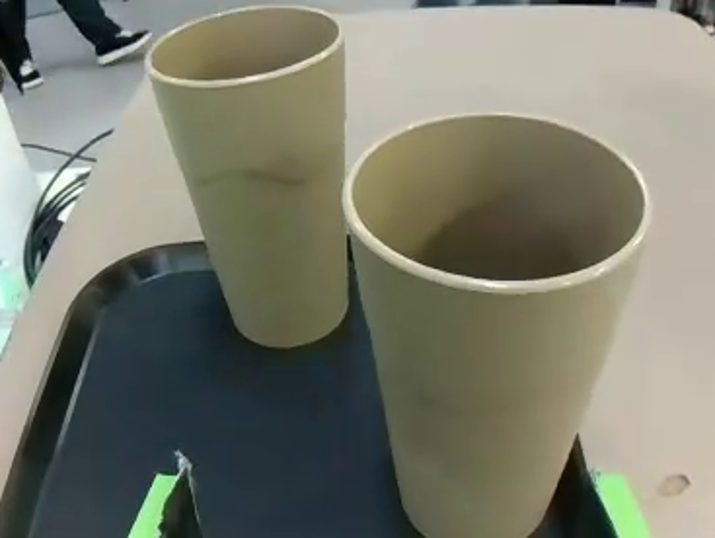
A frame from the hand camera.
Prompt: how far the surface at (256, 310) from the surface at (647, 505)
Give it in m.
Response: 0.208 m

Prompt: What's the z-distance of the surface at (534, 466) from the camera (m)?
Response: 0.223 m

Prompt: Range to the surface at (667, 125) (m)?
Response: 0.521 m

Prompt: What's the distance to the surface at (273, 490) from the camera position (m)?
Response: 0.303 m

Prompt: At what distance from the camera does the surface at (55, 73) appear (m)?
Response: 2.899 m

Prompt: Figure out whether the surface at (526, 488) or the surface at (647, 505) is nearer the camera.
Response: the surface at (526, 488)

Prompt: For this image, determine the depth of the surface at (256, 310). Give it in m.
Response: 0.350 m

